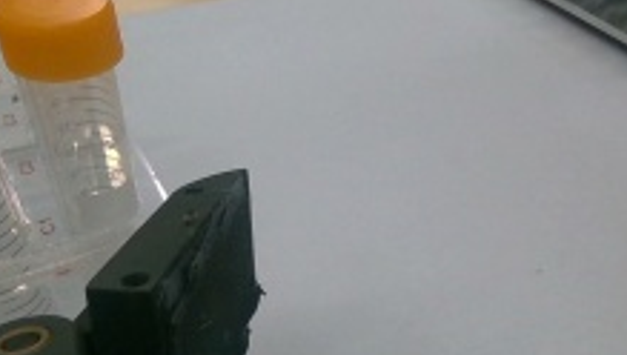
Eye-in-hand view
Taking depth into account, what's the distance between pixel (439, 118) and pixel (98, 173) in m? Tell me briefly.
Looks like 0.210 meters.
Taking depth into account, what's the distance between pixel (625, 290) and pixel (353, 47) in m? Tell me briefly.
Looks like 0.215 meters.
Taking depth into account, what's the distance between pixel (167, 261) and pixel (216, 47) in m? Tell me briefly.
Looks like 0.311 meters.
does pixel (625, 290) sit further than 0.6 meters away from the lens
no
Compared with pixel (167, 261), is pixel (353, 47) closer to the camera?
no
